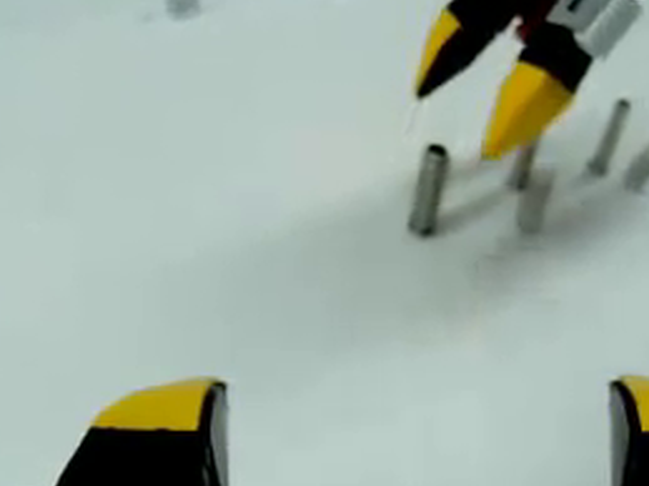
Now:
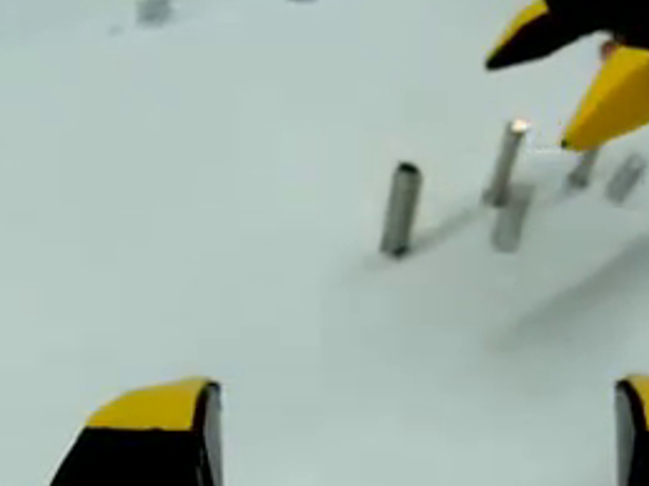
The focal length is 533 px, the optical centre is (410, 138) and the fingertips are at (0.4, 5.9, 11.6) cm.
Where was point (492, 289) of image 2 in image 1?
[513, 270]
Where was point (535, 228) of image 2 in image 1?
[556, 212]
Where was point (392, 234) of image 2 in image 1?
[419, 213]
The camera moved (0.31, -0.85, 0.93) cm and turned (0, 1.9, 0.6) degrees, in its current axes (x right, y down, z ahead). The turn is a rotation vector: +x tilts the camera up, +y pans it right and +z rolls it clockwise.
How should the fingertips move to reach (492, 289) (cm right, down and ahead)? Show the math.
In image 1: (513, 270)
Lens distortion: small
Corrected for the turn = (513, 270) rotated by (0, -1.9, -0.6) degrees = (496, 268)
Parallax in y = 268 - 289 = -21 px
Pixels from centre = 268 - 138 = 130 px
Depth = (focal length * move down - pixels from centre * move ahead) / parallax = (533 * (-0.85) - 130 * 0.93) / (-21) = (-453.05 - 120.9) / (-21) = -573.95 / (-21) = 27.3 cm
Right of the camera ≈ 4.3 cm
Down from the camera ≈ 8.0 cm
From the fingertips = (right, down, depth) - fingertips = (4.3, 8.0, 27.3) - (0.4, 5.9, 11.6) = (3.9, 2.1, 15.7) cm
Between the fingers? no
